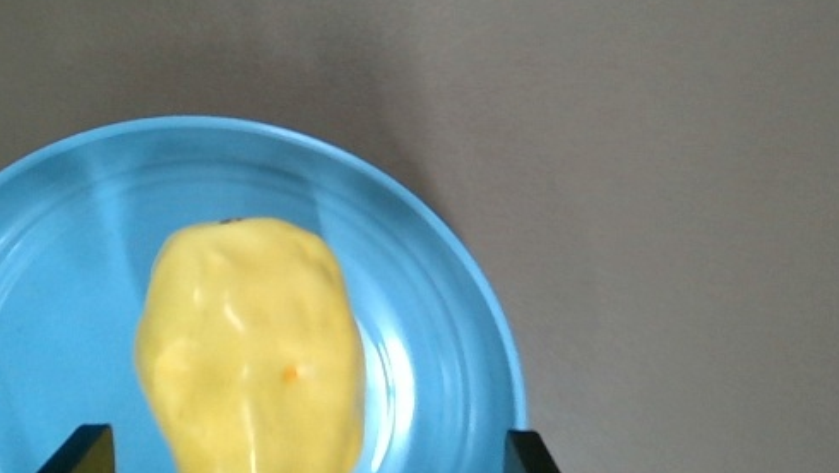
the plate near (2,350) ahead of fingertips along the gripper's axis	5.1 cm
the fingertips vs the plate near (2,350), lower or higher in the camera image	Lower
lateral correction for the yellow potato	Left
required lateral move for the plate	Left
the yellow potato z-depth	16.3 cm
